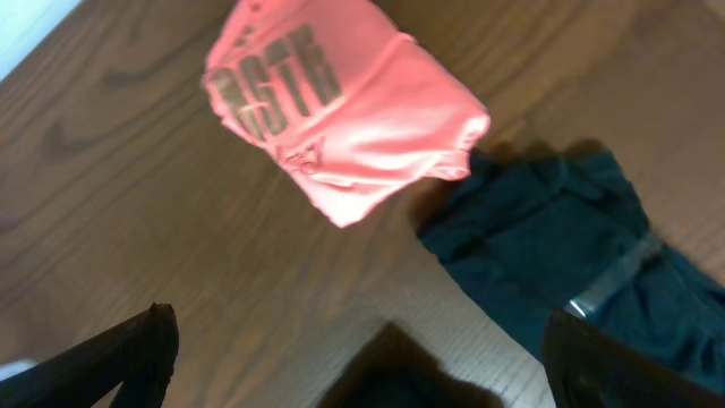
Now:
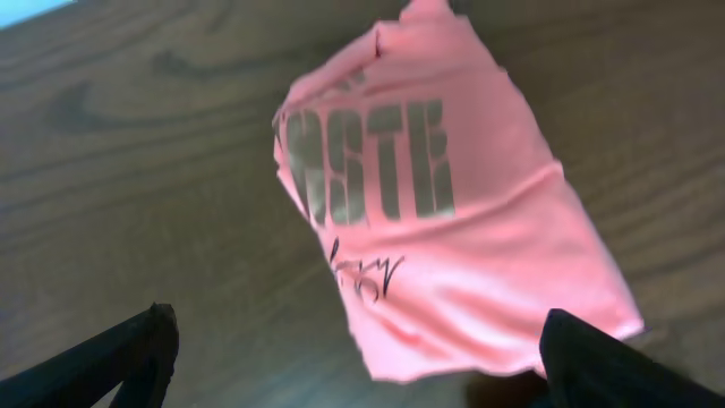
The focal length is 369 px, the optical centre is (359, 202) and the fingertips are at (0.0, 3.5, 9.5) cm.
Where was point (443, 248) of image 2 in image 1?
[345, 121]
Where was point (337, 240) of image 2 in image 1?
[278, 146]
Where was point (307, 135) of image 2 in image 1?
[230, 85]
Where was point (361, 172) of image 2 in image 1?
[275, 94]
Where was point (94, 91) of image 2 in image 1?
[67, 124]
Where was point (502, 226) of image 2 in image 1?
[378, 89]
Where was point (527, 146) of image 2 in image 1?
[376, 30]
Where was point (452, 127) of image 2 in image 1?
[322, 38]
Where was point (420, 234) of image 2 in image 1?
[328, 117]
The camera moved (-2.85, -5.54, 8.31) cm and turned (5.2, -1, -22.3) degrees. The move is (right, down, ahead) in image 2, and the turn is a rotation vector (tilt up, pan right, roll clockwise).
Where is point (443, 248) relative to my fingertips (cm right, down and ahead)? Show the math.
Same point in image 1: (345, 121)
Lens distortion: small
With the camera's turn undone = (345, 121) rotated by (-5.2, 1, 22.3) degrees = (376, 157)
Parallax in y = 157 - 248 = -91 px
Pixels from centre = 157 - 202 = -45 px
Depth = (focal length × move down - pixels from centre × move ahead) / parallax = (369 × (-5.54) - (-45) × 8.31) / (-91) = (-2044.26 - (-373.95)) / (-91) = -1670.31 / (-91) = 18.4 cm
Right of the camera = (x - centre x) × depth / focal length = (443 - 359) × 18.4 / 369 = 4.2 cm
Down from the camera = (y - centre y) × depth / focal length = (248 - 202) × 18.4 / 369 = 2.3 cm
Offset = (right, down, depth) - fingertips = (4.2, 2.3, 18.4) - (0.0, 3.5, 9.5) = (4.2, -1.2, 8.9) cm
Is that point where the fingertips would close? no
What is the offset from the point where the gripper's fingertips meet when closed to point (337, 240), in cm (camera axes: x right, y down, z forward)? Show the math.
Same point in image 1: (278, 146)
Lens distortion: small
With the camera's turn undone = (278, 146) rotated by (-5.2, 1, 22.3) degrees = (306, 154)
Parallax in y = 154 - 240 = -86 px
Pixels from centre = 154 - 202 = -48 px
Depth = (focal length × move down - pixels from centre × move ahead) / parallax = (369 × (-5.54) - (-48) × 8.31) / (-86) = (-2044.26 - (-398.88)) / (-86) = -1645.38 / (-86) = 19.1 cm
Right of the camera = (x - centre x) × depth / focal length = (337 - 359) × 19.1 / 369 = -1.1 cm
Down from the camera = (y - centre y) × depth / focal length = (240 - 202) × 19.1 / 369 = 2.0 cm
Offset = (right, down, depth) - fingertips = (-1.1, 2.0, 19.1) - (0.0, 3.5, 9.5) = (-1.1, -1.5, 9.6) cm
Is that point where the fingertips would close? no
